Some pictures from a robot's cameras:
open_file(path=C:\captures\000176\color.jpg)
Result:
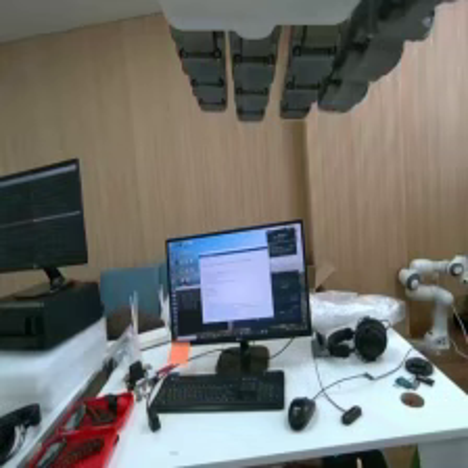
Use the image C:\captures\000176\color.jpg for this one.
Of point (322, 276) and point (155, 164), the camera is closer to point (322, 276).
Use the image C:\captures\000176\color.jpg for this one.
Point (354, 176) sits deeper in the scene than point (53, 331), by 144 centimeters.
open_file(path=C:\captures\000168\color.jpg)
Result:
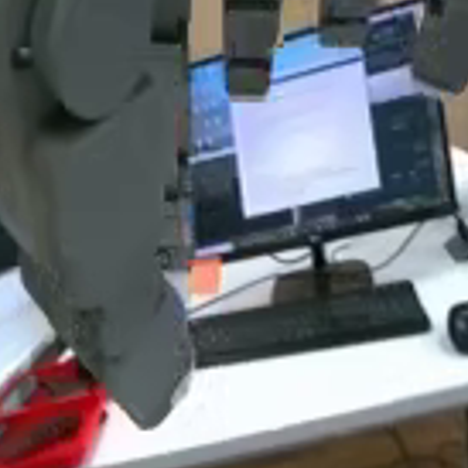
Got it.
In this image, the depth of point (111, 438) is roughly 65 centimeters.
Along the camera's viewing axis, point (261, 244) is 96 centimeters out.
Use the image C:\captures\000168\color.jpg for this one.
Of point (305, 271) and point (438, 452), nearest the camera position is point (305, 271).
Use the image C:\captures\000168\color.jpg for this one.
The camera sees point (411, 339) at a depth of 70 centimeters.
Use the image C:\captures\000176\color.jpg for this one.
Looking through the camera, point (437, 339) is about 248 centimeters away.
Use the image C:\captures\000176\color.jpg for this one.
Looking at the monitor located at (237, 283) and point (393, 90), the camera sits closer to the monitor located at (237, 283).
